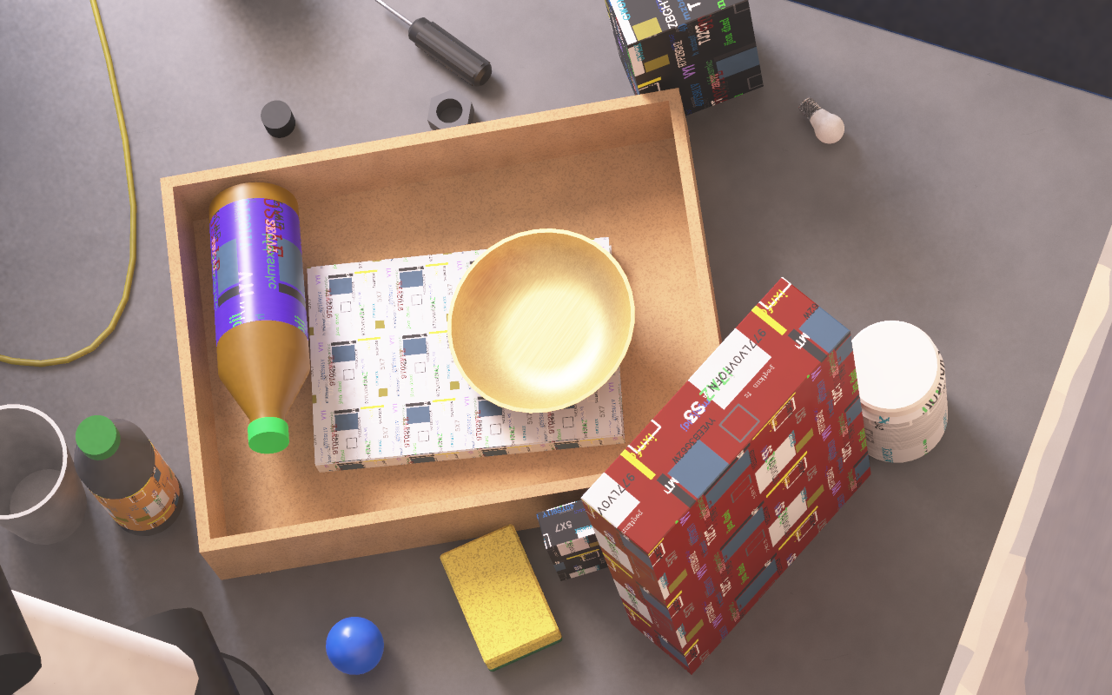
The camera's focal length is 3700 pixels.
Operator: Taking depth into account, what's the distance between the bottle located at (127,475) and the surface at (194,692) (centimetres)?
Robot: It comes to 19 cm.
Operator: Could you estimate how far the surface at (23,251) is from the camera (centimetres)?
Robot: Approximately 289 cm.
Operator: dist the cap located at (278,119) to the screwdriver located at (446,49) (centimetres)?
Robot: Around 14 cm.
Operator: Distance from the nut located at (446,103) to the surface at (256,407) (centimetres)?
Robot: I'd say 31 cm.
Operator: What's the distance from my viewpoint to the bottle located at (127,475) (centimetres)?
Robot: The bottle located at (127,475) sits about 269 cm away.
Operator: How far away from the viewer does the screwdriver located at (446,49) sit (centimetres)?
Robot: Maybe 288 cm.
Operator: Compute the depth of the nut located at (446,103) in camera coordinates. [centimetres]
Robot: 288 cm.
